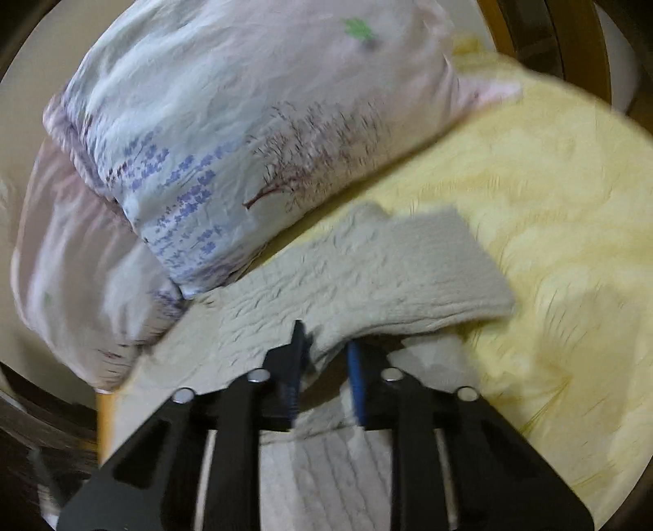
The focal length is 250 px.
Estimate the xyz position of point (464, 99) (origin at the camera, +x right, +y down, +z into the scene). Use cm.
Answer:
(14.8, -17.8, 19.2)

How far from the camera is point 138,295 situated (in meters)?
0.259

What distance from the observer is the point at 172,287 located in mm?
280

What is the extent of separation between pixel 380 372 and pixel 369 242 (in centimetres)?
9.2

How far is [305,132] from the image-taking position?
0.572ft

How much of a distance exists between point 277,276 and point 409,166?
153 millimetres

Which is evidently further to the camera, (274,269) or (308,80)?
(274,269)

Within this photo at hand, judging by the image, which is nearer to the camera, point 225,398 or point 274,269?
point 225,398

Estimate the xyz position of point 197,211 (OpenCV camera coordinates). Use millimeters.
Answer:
(-116, -50, 202)

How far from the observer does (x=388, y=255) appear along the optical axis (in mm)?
141

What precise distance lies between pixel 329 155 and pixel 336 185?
3.2 centimetres

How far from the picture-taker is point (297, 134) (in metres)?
0.174

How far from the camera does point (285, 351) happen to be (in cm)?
9.6

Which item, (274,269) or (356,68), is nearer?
(356,68)

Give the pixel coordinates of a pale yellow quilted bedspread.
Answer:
(563, 212)

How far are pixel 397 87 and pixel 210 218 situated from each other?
7.84 inches

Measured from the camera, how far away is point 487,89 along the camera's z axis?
0.637ft

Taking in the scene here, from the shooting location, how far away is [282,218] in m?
0.225
